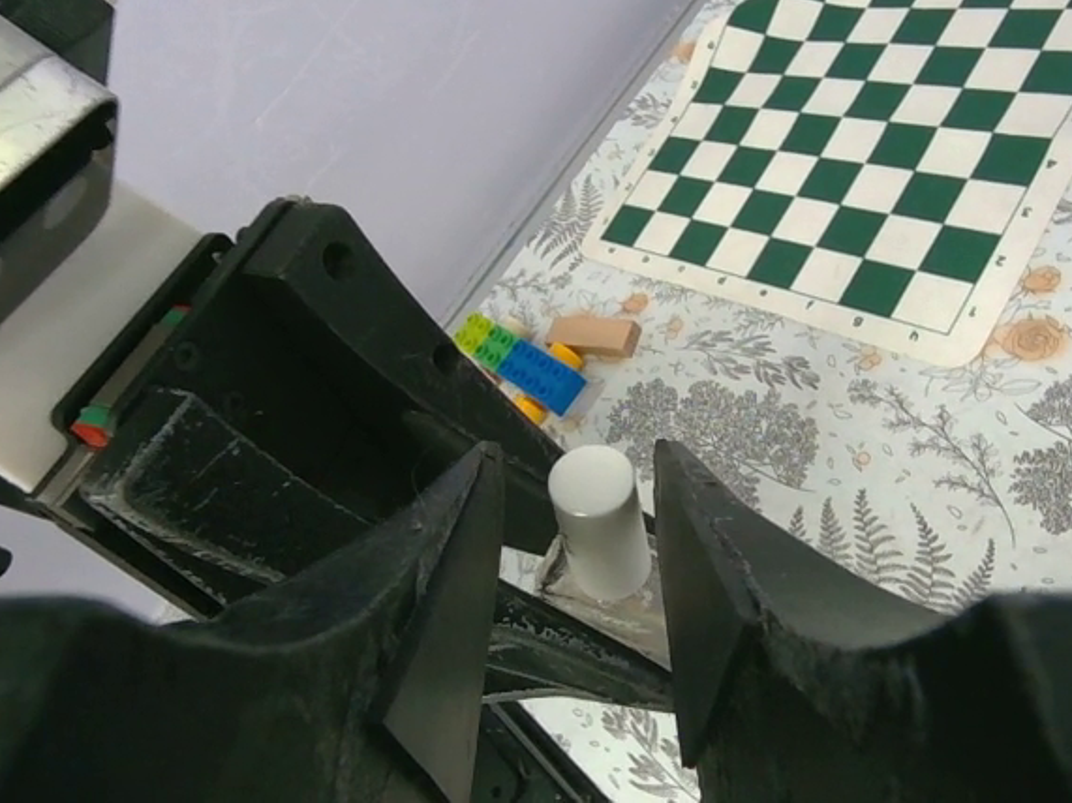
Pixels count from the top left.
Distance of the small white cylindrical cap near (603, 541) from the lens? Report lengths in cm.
14 cm

